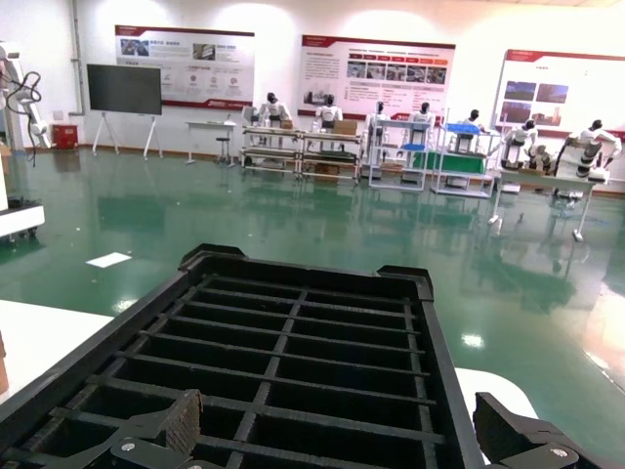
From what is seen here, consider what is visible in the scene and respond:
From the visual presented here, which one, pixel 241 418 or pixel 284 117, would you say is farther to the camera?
pixel 284 117

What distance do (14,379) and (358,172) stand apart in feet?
19.917

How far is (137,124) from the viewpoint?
22.852 ft

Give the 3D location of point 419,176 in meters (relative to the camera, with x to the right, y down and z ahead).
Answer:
(1.714, -0.986, 6.240)

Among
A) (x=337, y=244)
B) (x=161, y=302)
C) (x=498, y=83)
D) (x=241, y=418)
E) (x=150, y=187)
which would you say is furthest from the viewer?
(x=498, y=83)

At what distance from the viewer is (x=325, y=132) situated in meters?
5.893

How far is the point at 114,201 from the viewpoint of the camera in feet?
14.242

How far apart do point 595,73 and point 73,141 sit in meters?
8.765

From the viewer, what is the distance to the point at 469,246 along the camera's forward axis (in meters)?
3.856

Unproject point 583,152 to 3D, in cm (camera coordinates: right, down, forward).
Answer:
(308.2, -96.1, 432.8)

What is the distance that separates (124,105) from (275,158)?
2936 millimetres

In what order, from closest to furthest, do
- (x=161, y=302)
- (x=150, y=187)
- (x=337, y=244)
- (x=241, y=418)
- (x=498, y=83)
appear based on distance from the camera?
(x=241, y=418), (x=161, y=302), (x=337, y=244), (x=150, y=187), (x=498, y=83)

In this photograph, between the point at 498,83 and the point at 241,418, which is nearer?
the point at 241,418

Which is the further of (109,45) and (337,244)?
(109,45)

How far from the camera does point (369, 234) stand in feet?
13.012

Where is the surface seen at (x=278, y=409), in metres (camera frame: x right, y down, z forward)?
(-0.029, 0.141, 0.310)

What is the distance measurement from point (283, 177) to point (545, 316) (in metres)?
4.428

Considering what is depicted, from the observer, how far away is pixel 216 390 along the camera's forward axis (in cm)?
35.8

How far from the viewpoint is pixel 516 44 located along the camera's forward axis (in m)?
5.954

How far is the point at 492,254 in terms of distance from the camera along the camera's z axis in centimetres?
368.7

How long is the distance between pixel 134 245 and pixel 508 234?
392.7 centimetres

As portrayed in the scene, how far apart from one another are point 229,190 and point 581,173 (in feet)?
14.206

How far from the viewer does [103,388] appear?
332 mm
